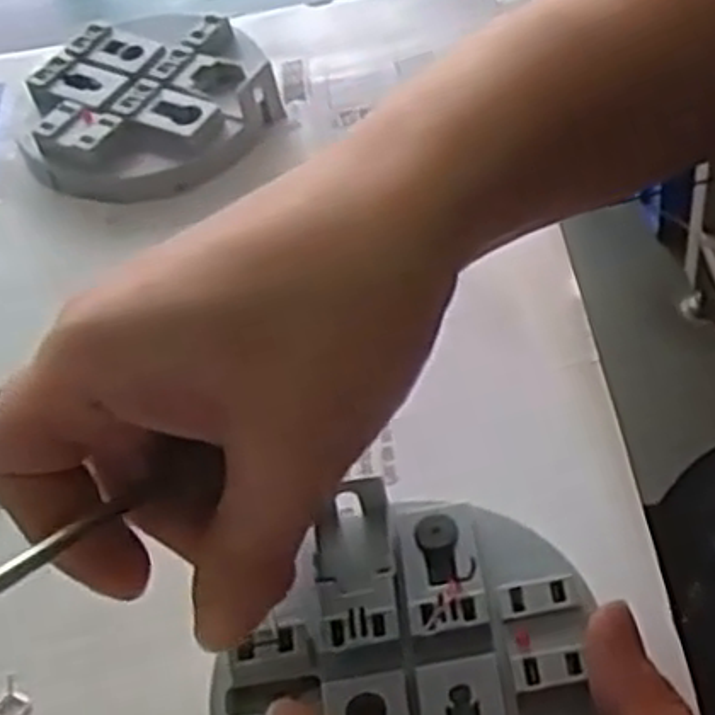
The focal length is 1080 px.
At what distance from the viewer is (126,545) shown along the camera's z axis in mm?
272

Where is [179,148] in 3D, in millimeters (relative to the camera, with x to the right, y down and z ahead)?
(-68, -81, 430)

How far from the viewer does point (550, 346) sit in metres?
0.353

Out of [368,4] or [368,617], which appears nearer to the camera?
[368,617]

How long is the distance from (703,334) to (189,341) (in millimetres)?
1243

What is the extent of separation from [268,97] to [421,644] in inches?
9.77

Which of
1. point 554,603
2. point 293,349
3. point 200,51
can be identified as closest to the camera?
point 293,349

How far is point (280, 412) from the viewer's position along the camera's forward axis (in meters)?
0.245

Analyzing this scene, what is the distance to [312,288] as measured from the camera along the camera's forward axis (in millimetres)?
242

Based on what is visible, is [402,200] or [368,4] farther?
[368,4]

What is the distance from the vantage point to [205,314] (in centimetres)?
23.9

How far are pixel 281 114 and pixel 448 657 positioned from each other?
25.5cm

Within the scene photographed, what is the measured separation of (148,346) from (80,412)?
2.3 cm

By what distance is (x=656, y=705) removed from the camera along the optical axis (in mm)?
249

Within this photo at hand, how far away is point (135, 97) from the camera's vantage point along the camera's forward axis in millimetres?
442

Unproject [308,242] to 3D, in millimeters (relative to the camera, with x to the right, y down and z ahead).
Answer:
(-10, -25, 242)

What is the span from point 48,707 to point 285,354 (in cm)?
13.7

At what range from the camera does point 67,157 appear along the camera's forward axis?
431 mm

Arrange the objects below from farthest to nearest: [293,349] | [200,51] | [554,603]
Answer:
[200,51]
[554,603]
[293,349]

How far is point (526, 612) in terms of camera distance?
28.2 centimetres

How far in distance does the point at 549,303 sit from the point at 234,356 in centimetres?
15.0

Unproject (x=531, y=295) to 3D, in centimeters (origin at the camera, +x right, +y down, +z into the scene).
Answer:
(5.9, -2.1, 36.0)
